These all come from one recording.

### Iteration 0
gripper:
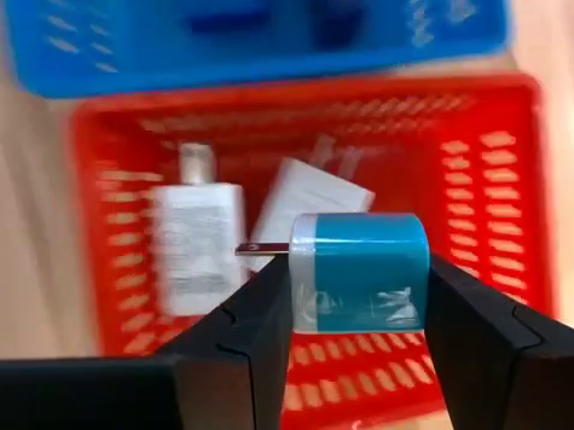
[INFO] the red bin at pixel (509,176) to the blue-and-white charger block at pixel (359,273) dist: 3.3 inches

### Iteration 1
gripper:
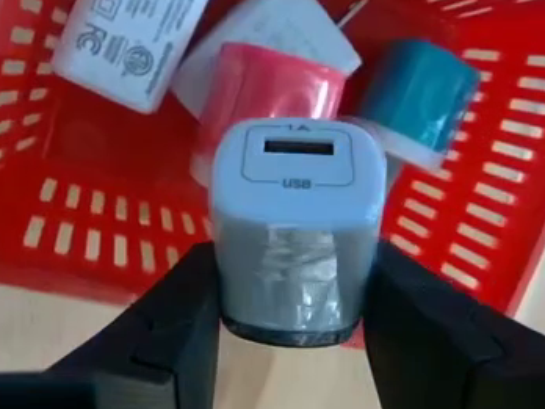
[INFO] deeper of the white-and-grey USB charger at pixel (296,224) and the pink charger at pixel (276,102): the pink charger
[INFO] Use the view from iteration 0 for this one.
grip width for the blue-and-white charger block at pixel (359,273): 1.3 inches
